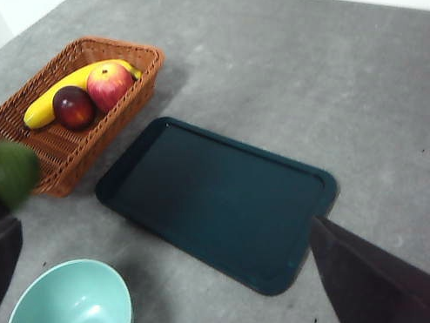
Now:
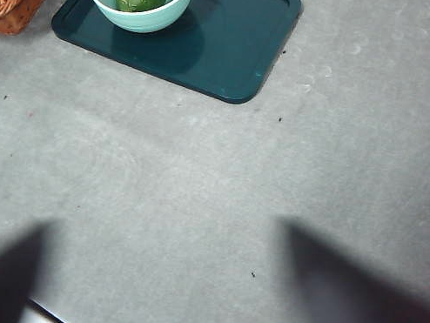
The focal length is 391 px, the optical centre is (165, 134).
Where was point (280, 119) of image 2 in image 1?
[316, 321]
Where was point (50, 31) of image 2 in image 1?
[94, 196]
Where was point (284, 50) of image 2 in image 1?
hidden
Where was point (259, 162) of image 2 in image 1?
out of view
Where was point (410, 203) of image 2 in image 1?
out of view
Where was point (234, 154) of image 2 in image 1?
out of view
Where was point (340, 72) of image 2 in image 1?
hidden
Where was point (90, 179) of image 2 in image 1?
out of view
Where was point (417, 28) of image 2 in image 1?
out of view
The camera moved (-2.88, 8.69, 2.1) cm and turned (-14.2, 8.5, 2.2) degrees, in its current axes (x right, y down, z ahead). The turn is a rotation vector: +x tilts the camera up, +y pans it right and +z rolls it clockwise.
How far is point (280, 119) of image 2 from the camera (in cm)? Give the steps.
Match in image 1: (316, 321)
Lens distortion: small
With the camera's turn undone = (316, 321) rotated by (14.2, -8.5, -2.2) degrees = (248, 203)
Shift in y = 203 - 119 = 84 px
Pixels from centre = 203 - 134 = 69 px
Depth = (focal length * move down - pixels from centre * move ahead) / shift = (391 * 8.69 - 69 * 2.1) / 84 = (3397.79 - 144.9) / 84 = 3252.89 / 84 = 38.7 cm
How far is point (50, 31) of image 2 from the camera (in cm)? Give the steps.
Match in image 1: (94, 196)
Lens distortion: small
With the camera's turn undone = (94, 196) rotated by (14.2, -8.5, -2.2) degrees = (33, 103)
Shift in y = 103 - 31 = 72 px
Pixels from centre = 103 - 134 = -31 px
Depth = (focal length * move down - pixels from centre * move ahead) / shift = (391 * 8.69 - (-31) * 2.1) / 72 = (3397.79 - (-65.1)) / 72 = 3462.89 / 72 = 48.1 cm
